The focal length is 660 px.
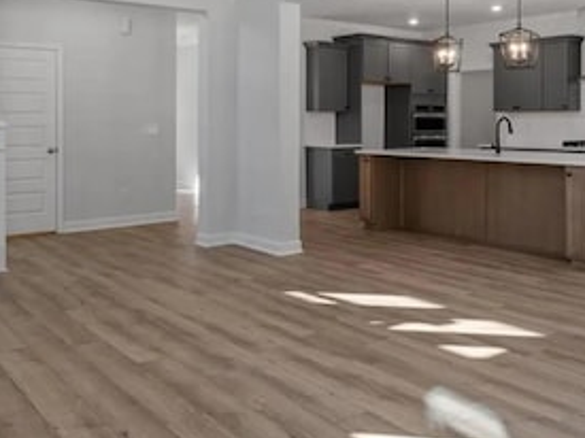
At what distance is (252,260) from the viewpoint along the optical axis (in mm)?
6324

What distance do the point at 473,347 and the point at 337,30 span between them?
7.10 m

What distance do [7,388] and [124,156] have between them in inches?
213

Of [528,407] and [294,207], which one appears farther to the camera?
[294,207]

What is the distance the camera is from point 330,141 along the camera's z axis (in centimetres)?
999

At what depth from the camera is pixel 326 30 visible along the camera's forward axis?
978cm

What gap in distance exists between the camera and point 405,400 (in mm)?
3088

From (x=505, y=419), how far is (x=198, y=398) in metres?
1.36

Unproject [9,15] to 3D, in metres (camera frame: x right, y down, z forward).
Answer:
(-3.16, -2.31, 7.54)

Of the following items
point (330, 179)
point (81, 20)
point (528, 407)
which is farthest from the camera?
point (330, 179)

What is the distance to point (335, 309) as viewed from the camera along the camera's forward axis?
4599 millimetres

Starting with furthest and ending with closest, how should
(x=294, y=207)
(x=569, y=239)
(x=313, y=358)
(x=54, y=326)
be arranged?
(x=294, y=207), (x=569, y=239), (x=54, y=326), (x=313, y=358)

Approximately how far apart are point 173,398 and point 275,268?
2.77 m

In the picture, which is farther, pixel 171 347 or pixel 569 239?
pixel 569 239

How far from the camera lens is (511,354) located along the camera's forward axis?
3622 millimetres

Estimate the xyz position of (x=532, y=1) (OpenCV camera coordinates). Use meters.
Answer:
(2.97, -2.69, 7.68)

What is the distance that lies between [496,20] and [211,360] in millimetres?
7455

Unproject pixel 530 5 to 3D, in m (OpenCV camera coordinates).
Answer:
(3.05, -2.73, 7.96)

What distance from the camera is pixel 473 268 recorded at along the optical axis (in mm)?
5674

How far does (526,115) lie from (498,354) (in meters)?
6.32

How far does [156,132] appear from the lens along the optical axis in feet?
28.7

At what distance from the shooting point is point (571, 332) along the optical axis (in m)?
3.94

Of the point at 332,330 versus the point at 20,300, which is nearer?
the point at 332,330
